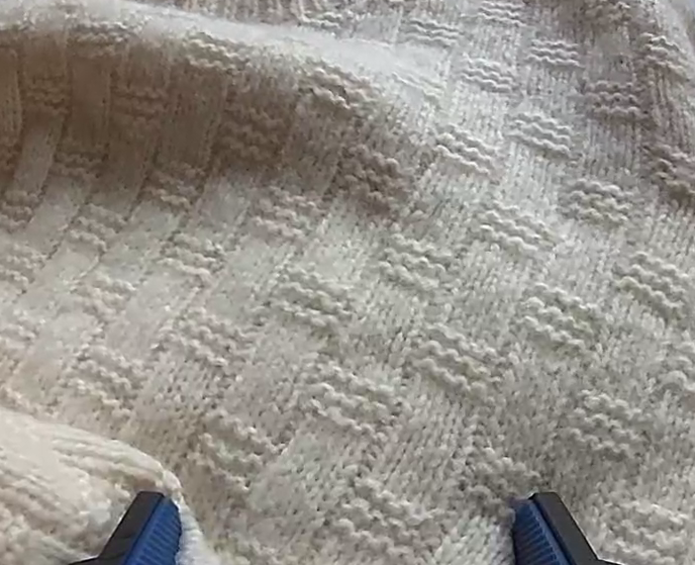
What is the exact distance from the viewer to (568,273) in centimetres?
12.5

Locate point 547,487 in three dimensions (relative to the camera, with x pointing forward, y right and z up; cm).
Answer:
(10.7, 3.7, -3.8)

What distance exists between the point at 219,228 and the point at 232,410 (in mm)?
45

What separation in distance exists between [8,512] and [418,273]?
9.3 cm

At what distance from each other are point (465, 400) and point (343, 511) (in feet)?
0.102

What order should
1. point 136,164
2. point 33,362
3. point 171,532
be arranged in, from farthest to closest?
point 136,164
point 33,362
point 171,532

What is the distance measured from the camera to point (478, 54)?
6.45 inches

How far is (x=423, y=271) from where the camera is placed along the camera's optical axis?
0.129 metres

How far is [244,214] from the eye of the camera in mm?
142

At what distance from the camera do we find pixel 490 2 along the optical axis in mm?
176

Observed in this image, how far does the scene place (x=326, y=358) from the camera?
4.78 inches

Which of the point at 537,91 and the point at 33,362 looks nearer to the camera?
the point at 33,362

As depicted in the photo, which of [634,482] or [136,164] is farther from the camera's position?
[136,164]

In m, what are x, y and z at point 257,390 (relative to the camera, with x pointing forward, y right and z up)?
(0.119, -0.018, -0.021)

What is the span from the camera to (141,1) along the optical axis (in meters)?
0.187

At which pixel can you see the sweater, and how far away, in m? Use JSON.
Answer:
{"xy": [346, 259], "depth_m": 0.132}

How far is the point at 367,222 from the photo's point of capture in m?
0.136

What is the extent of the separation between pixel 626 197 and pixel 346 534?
97mm
